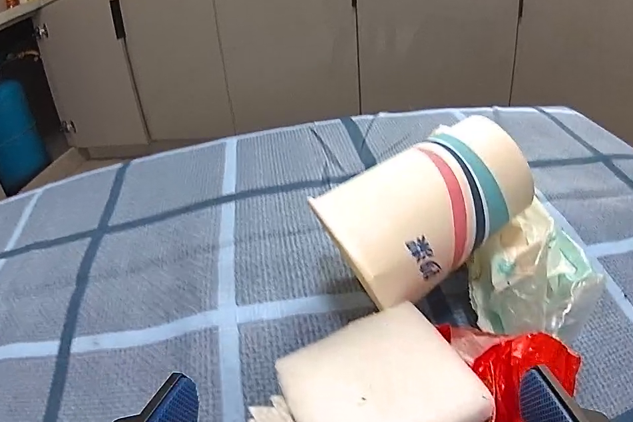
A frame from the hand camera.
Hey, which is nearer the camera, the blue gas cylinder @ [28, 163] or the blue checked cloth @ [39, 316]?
The blue checked cloth
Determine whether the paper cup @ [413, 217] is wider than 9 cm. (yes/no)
No
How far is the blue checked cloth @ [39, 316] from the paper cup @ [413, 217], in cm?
23.6 cm
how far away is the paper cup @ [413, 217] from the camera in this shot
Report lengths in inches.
6.0 in
